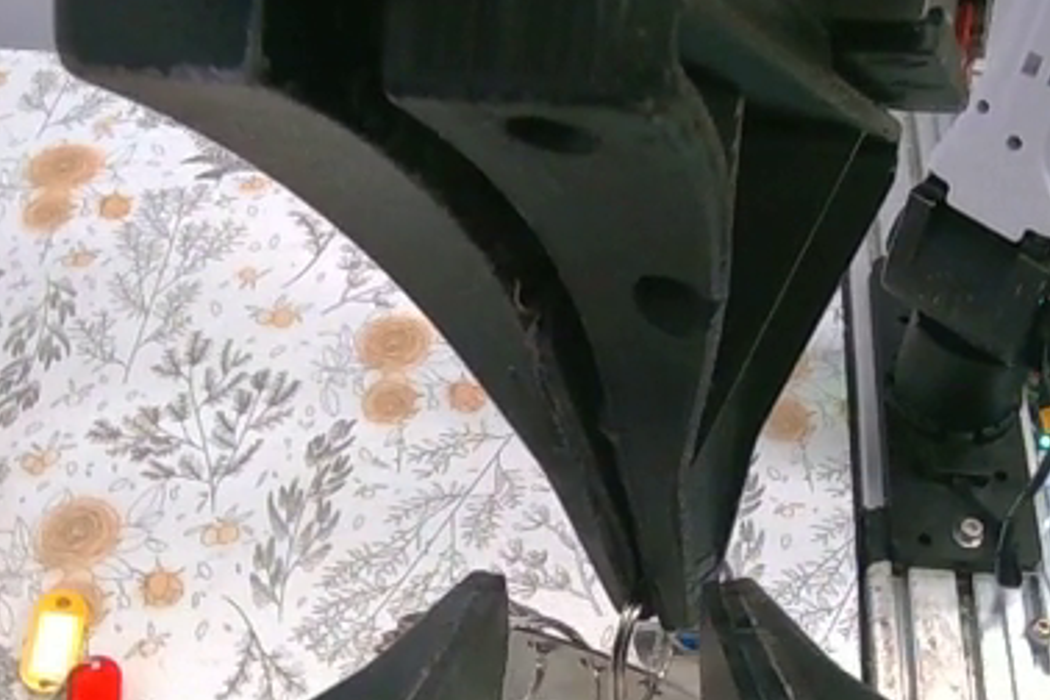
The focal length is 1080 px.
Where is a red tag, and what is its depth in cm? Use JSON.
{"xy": [95, 684], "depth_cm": 45.1}
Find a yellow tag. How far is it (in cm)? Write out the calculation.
Pixel: (56, 623)
Edges: (43, 691), (68, 592)
Apparent span = sqrt((68 - 43)^2 + (691 - 592)^2) = 102 px
Physical span: about 4.5 cm
Distance = focal length * physical span / apparent span = 1080 * 4.5 / 102 = 47.6 cm
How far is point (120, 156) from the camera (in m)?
0.67
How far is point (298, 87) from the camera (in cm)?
7.9
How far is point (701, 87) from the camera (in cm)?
9.3
